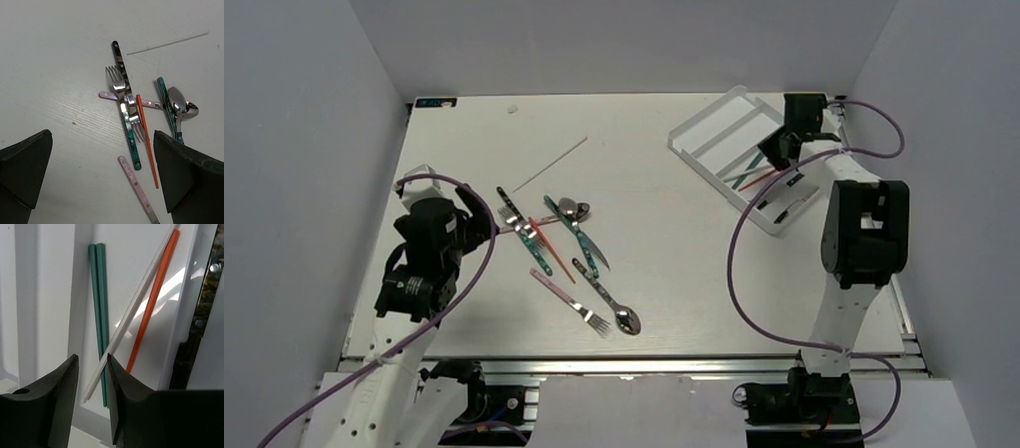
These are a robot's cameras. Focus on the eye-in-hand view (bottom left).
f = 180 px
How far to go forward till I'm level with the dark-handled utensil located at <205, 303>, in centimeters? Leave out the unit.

4.1

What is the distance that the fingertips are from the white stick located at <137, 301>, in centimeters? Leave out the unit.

7.9

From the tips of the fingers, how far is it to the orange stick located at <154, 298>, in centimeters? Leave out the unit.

8.4

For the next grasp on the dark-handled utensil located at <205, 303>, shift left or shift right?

right

